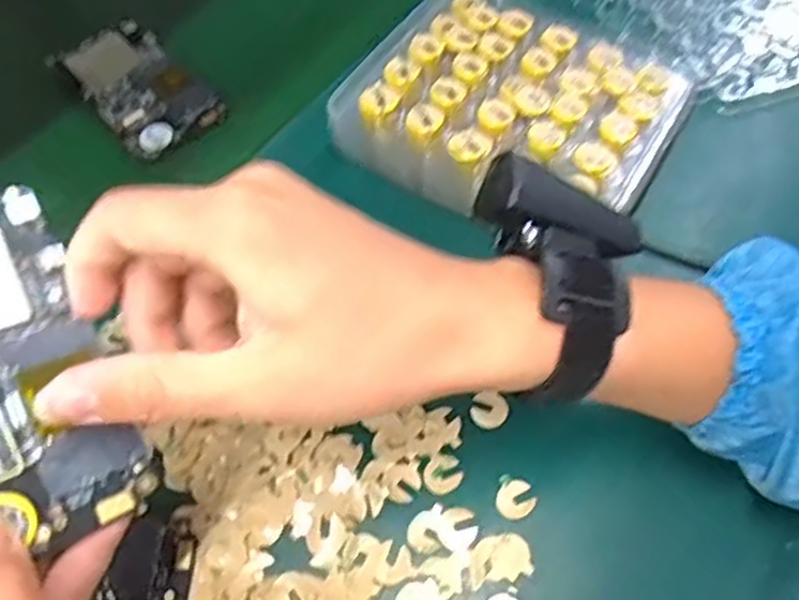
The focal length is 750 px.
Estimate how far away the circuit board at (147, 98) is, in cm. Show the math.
Edge pixels: (92, 35), (188, 139)
True size: about 9.4 cm
Size in the image = sqrt((188 - 92)^2 + (139 - 35)^2) = 142 px
Distance from the camera = focal length * true size / size in the image = 750 * 9.4 / 142 = 49.6 cm
